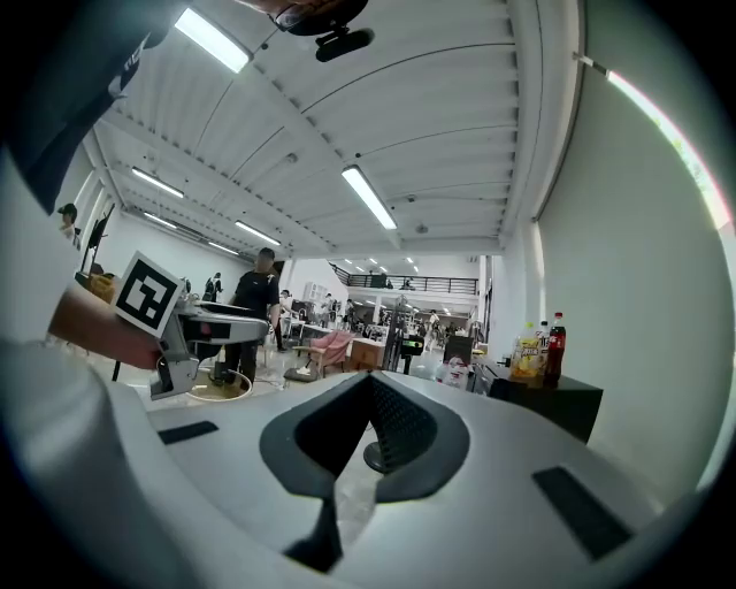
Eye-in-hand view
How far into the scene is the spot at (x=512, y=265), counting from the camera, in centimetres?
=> about 207.9 cm
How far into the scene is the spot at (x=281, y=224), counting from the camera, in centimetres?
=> about 359.3 cm
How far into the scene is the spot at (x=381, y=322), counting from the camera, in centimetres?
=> about 492.0 cm
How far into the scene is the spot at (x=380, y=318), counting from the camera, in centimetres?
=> about 496.4 cm
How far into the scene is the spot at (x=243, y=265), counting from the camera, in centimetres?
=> about 544.2 cm
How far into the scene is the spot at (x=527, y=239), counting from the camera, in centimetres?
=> about 160.2 cm
